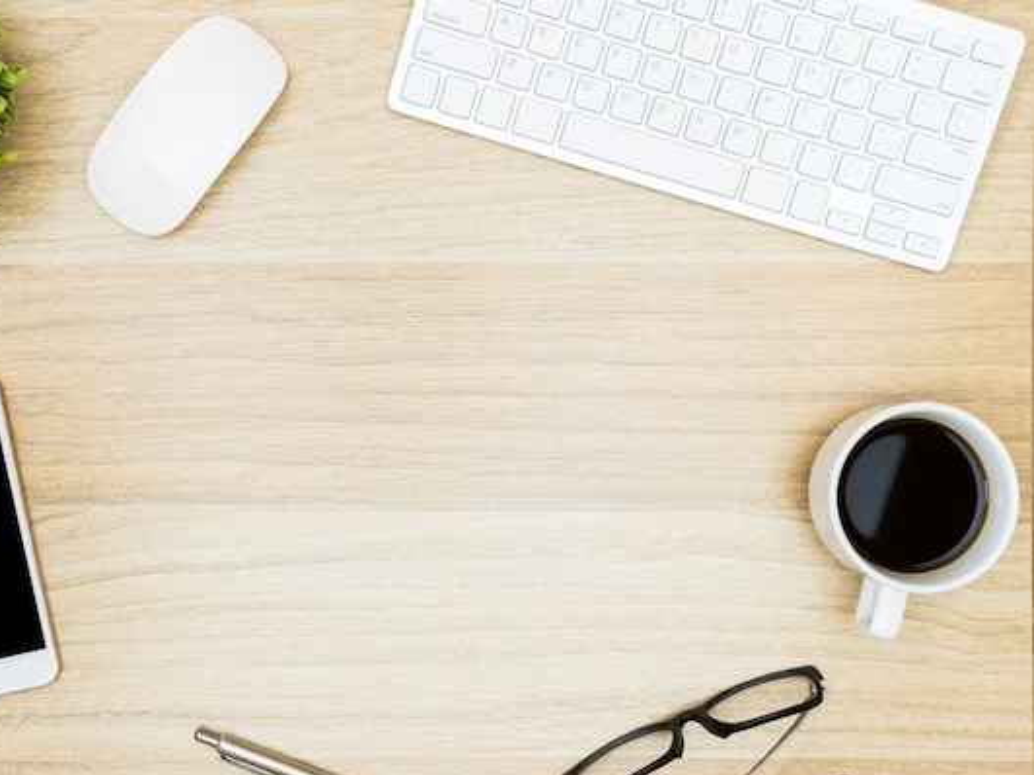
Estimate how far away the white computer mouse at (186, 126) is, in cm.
63.0
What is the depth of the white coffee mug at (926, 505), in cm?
61.3
